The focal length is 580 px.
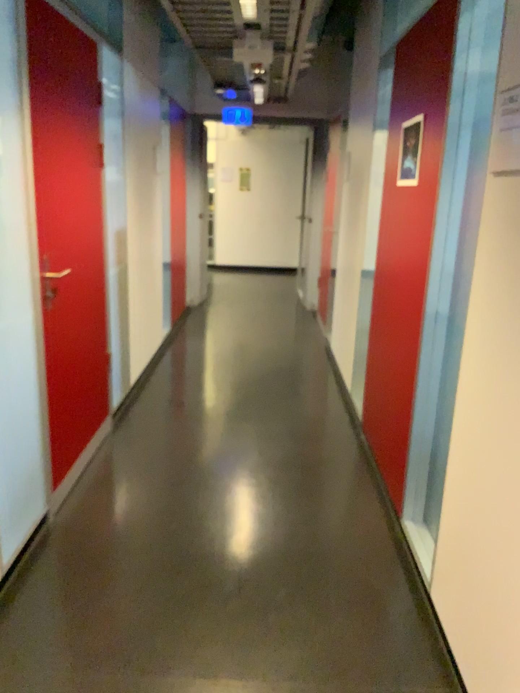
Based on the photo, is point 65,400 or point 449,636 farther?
point 65,400

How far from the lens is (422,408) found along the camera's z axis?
2369 mm

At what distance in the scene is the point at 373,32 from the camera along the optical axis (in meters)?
4.05

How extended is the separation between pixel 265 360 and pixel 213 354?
0.44 m

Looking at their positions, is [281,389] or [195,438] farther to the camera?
[281,389]

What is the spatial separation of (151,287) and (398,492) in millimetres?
2542

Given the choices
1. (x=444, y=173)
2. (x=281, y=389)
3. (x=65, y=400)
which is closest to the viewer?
(x=444, y=173)

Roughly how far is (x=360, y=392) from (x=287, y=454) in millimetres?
910

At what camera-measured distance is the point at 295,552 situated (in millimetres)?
2367

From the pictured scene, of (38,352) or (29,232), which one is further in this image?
(38,352)

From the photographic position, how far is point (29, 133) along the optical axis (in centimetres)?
204

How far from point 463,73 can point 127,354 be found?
2.62m

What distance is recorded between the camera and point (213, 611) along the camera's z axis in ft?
6.64

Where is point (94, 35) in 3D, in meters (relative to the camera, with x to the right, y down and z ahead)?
(-0.78, -1.44, 2.76)

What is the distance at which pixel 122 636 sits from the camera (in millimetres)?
1898

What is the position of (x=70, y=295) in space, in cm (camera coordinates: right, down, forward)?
(-85, -20, 262)

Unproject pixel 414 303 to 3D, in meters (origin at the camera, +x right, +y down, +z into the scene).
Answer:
(0.69, -0.16, 2.59)

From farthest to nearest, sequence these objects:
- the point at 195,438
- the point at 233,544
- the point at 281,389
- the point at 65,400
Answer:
the point at 281,389 → the point at 195,438 → the point at 65,400 → the point at 233,544

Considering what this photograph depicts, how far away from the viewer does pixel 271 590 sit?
2.14m

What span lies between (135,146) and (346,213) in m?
1.74

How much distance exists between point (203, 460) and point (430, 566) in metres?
1.42

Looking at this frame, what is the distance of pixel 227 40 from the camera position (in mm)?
3895

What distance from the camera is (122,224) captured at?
347 centimetres
